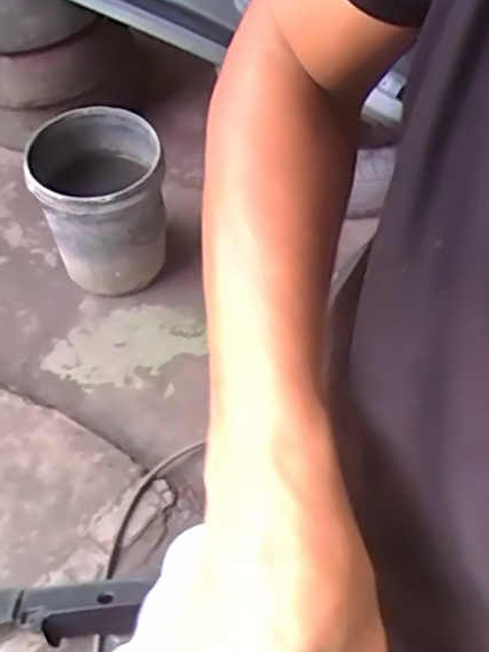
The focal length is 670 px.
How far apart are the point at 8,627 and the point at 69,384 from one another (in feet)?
1.83

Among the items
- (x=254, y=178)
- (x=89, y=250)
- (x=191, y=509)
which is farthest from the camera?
(x=89, y=250)

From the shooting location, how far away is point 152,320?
64.14 inches

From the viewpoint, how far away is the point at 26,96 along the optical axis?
5.625 ft

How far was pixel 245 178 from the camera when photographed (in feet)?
1.09

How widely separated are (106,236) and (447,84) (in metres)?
1.29

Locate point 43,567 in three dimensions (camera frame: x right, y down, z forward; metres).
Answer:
(-0.378, 0.455, 1.244)

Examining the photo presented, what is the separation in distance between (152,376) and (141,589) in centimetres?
48.2

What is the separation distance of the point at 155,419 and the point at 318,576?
125.4cm

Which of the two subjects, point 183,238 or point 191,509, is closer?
point 191,509

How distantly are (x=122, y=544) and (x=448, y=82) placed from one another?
122.3 cm

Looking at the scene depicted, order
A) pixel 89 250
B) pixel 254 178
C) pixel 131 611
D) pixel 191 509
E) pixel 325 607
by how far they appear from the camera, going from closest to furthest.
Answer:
pixel 325 607 < pixel 254 178 < pixel 131 611 < pixel 191 509 < pixel 89 250

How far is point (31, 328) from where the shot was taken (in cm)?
163.5

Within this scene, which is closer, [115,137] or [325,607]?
[325,607]

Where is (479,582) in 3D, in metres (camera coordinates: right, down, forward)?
(0.098, 0.107, 0.282)

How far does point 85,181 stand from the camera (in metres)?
1.54

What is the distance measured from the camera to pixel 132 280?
1606 millimetres

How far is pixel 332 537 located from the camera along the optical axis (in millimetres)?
262

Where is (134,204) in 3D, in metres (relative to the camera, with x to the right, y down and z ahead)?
(-0.234, -0.258, 1.429)

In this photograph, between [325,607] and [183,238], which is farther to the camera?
[183,238]

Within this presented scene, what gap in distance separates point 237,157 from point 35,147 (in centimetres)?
131.7

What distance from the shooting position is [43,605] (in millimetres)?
1168

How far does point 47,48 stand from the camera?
5.322 ft
